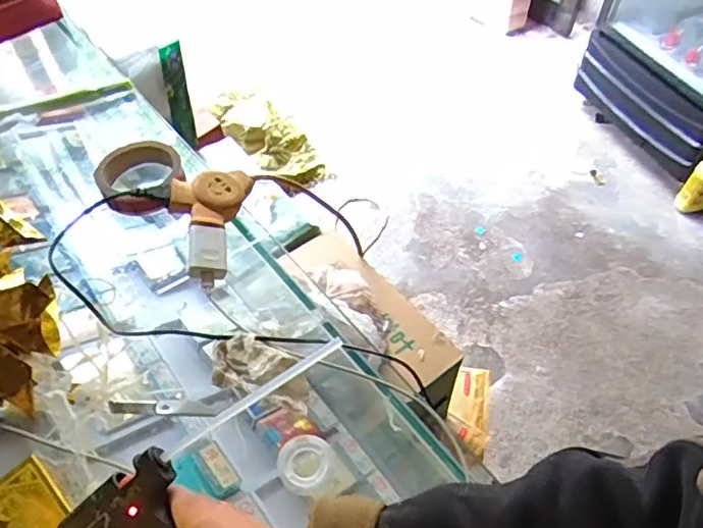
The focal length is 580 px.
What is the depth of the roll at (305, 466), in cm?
49.4
